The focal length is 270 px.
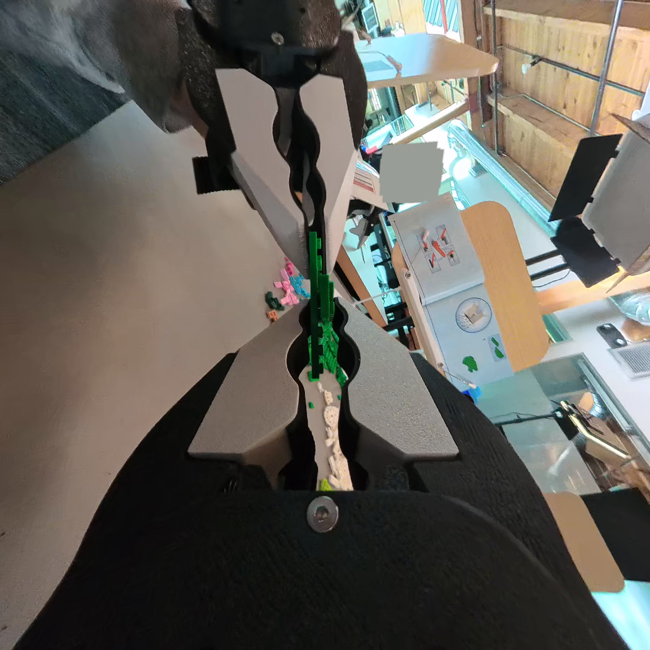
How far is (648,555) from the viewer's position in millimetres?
1013

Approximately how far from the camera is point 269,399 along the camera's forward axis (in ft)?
0.254

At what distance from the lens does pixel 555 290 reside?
2.621 metres

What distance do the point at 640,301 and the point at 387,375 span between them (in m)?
3.798

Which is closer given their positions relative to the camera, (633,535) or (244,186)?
(244,186)

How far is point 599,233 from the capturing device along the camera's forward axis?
0.688 m

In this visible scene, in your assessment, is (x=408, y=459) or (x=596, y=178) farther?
(x=596, y=178)

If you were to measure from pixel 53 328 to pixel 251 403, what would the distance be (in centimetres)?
14.2

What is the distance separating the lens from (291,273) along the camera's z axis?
42.7cm

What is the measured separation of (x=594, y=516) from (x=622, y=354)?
3038 millimetres

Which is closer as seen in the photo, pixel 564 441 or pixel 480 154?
pixel 564 441

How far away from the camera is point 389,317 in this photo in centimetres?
256.9

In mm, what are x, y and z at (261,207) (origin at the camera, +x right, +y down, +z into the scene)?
(-29, -54, 125)

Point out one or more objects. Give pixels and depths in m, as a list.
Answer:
- open booklet [457,281]: 0.523 m

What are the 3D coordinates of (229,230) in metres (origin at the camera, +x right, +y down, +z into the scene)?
(-0.114, -0.112, 0.324)

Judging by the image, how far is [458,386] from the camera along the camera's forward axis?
1.840ft

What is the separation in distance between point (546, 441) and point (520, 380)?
2.574ft

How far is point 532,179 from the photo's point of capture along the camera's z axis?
4.815 meters
